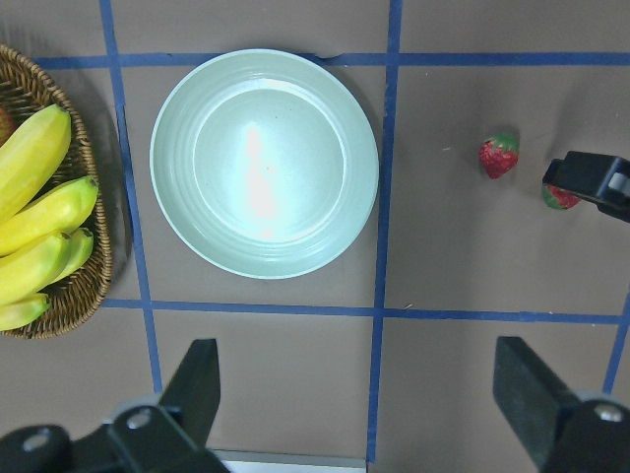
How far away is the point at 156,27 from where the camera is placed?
0.384 meters

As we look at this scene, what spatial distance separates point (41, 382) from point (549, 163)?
578 mm

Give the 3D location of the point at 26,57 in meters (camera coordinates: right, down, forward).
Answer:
(-0.239, -0.143, 0.370)

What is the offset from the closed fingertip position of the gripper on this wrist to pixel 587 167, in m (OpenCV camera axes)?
(0.169, -0.085, 0.154)

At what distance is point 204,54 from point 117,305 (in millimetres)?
268

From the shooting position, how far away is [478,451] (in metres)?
0.513

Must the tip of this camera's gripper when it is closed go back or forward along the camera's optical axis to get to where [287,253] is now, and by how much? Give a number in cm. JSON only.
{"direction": "forward", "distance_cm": 27.1}

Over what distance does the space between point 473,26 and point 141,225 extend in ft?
1.130

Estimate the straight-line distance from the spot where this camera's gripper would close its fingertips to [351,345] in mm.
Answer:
326

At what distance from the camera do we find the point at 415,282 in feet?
1.467

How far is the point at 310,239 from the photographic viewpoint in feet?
1.395

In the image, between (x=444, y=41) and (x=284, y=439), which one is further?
(x=284, y=439)

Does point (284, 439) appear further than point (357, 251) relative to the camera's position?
Yes

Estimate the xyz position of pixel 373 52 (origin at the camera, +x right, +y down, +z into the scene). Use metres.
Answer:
(0.042, -0.150, 0.379)

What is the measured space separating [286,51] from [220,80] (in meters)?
0.060

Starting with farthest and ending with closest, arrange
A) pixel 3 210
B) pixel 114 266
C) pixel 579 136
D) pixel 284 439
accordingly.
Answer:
pixel 284 439, pixel 114 266, pixel 579 136, pixel 3 210

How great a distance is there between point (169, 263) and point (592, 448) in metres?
0.424

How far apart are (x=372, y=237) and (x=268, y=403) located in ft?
0.738

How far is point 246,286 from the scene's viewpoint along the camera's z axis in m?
0.461

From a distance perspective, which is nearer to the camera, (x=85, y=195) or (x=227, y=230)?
(x=85, y=195)

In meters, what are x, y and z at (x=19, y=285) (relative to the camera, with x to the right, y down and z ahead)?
(-0.255, 0.042, 0.385)

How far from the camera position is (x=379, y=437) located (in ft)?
1.688

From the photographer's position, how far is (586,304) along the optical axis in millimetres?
444

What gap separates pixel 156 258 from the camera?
457 millimetres

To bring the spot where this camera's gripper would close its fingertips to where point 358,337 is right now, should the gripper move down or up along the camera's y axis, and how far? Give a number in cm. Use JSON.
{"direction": "down", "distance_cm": 6.6}

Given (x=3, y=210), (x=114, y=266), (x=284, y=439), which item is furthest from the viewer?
(x=284, y=439)

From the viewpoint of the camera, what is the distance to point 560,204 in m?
0.393
